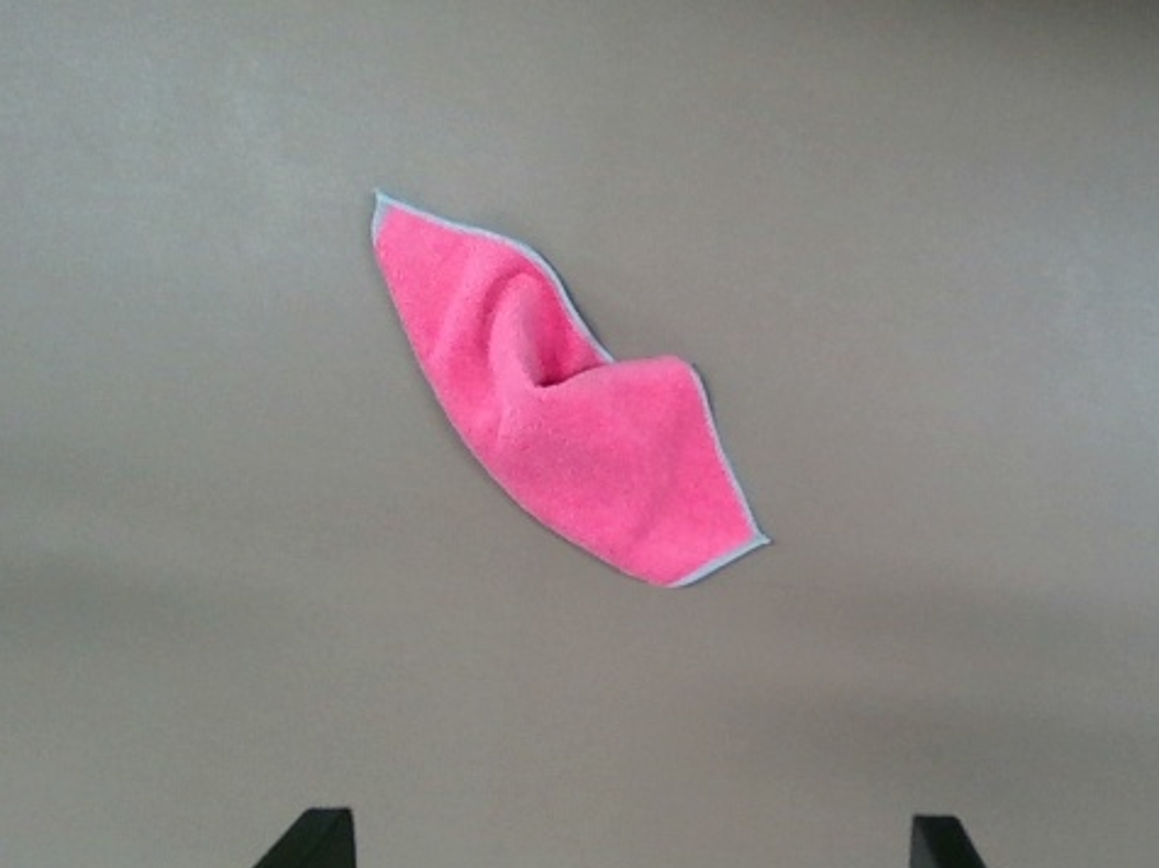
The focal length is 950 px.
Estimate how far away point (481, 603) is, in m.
0.570
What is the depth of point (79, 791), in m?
0.573
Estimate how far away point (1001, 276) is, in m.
0.557
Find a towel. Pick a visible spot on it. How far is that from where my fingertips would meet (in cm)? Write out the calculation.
Where the fingertips would meet: pixel (641, 835), depth ≈ 16.4 cm
Towel: pixel (564, 398), depth ≈ 53.6 cm
Ahead = object depth − fingertip depth = 53.6 − 16.4 = 37.2 cm
Right of the fingertips ≈ -6.8 cm
Down from the fingertips ≈ -11.2 cm
Distance = √(ahead² + right² + down²) = √(37.2² + (-6.8)² + (-11.2)²) = 39.4 cm
